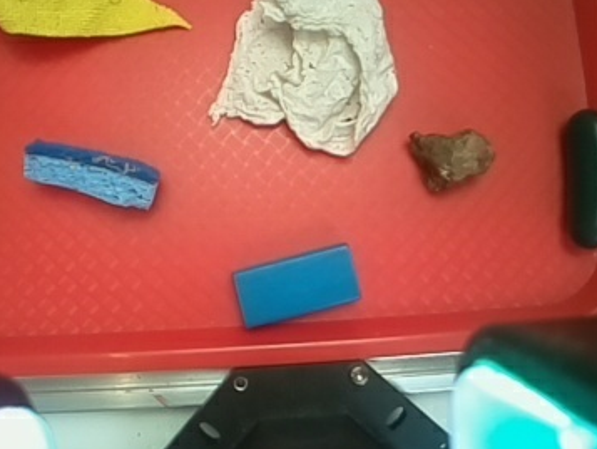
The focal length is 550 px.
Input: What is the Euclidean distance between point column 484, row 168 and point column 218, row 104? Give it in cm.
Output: ~13.9 cm.
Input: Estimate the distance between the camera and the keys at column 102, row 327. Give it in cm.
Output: Not found.
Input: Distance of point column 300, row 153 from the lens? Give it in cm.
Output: ~29.0 cm.
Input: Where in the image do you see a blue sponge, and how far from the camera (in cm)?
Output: column 91, row 173, 25.7 cm
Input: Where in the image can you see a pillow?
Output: Not found.
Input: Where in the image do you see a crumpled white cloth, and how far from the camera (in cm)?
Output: column 311, row 54, 27.5 cm
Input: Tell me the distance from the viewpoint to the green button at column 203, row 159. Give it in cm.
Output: Green button not visible.
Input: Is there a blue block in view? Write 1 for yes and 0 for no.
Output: 1
